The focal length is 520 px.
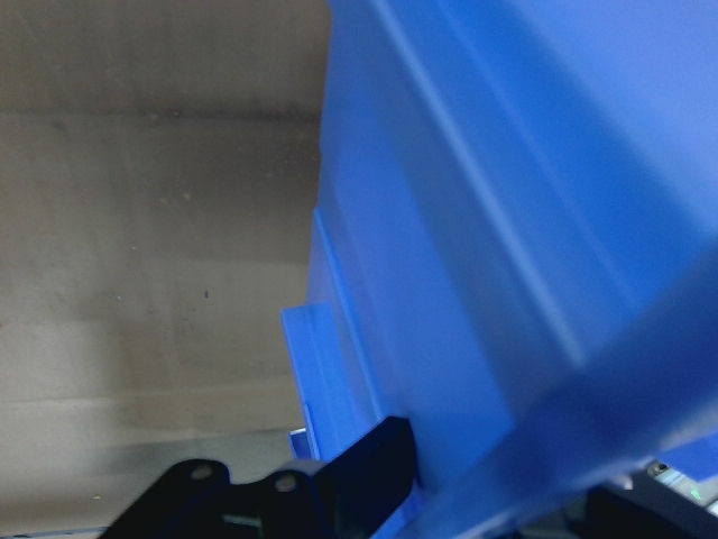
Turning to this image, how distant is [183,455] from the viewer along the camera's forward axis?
18.73 inches

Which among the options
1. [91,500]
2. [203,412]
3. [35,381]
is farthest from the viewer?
[91,500]

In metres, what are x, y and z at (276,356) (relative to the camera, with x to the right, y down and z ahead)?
(-0.069, 0.068, 0.409)

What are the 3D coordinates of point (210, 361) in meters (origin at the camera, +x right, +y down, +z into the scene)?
(-0.118, 0.070, 0.400)

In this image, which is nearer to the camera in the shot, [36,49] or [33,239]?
[36,49]

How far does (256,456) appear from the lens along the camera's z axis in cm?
49.6

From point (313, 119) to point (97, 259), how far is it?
164 mm

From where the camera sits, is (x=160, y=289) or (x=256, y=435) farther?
(x=256, y=435)

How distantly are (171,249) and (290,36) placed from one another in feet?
0.497

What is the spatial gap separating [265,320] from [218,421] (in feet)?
0.424

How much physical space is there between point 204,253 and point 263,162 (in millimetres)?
76

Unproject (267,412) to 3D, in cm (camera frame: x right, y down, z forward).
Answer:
(-8.4, 12.5, 45.4)

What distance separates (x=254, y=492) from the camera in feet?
0.353

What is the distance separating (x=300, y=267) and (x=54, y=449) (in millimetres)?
282

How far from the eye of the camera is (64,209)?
30.0 cm

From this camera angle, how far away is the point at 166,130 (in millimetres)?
281

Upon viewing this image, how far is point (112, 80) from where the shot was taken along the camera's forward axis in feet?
0.853

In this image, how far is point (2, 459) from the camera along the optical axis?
44.0 cm

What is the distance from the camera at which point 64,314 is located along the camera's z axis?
35.0 centimetres

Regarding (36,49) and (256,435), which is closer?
(36,49)

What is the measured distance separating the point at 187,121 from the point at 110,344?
0.184m

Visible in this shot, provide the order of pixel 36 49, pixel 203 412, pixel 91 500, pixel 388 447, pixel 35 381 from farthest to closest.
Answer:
pixel 91 500, pixel 203 412, pixel 35 381, pixel 36 49, pixel 388 447

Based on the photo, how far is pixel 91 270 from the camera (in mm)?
330
